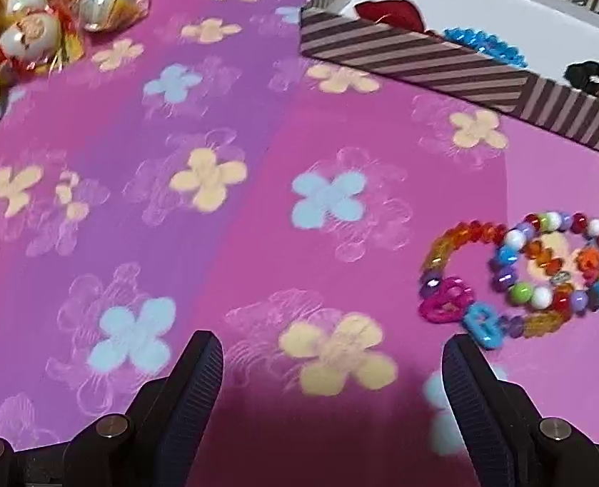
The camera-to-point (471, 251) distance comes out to 19.3cm.
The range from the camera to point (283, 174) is 21.9cm.
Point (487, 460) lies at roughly 7.7cm from the camera.
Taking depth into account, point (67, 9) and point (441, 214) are 32.4cm apart.
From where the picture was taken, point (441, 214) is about 20.5cm away.
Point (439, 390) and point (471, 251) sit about 6.9cm from each other.
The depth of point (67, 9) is 28.6cm.
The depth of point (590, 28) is 33.3cm.
